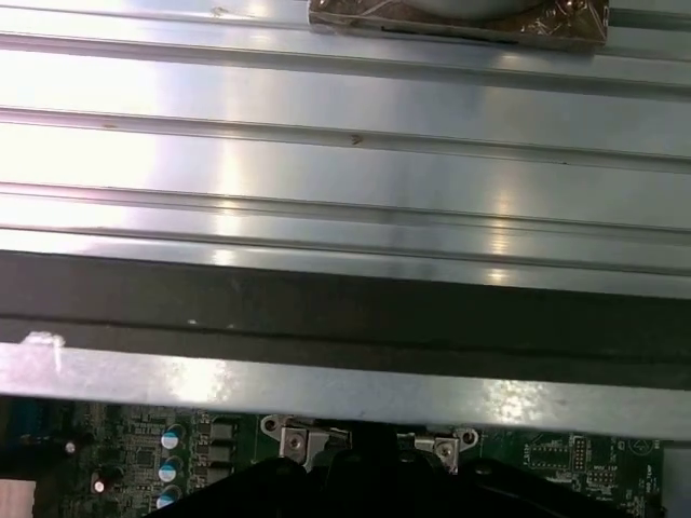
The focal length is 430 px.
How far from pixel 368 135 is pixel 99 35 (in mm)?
152

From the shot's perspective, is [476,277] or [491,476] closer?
[491,476]

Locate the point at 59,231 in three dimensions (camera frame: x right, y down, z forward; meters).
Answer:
(-0.154, -0.018, 0.230)

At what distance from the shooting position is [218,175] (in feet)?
0.767

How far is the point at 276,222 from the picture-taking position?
236 millimetres

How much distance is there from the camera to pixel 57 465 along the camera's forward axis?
0.608 feet

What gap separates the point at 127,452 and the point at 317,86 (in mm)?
206

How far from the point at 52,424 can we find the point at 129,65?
0.604 ft

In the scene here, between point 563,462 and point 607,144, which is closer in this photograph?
point 563,462

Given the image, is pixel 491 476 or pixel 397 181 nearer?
pixel 491 476

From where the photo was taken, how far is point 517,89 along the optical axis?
230mm

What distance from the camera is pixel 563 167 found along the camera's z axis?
0.770 feet

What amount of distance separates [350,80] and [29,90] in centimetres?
16.9

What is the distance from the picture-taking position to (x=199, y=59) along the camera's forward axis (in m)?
0.226

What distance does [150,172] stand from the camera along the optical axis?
0.232 meters

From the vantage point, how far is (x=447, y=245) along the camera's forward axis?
0.236m

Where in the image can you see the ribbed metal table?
(323, 139)

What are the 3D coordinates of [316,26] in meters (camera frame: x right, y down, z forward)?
(-0.014, -0.127, 0.227)
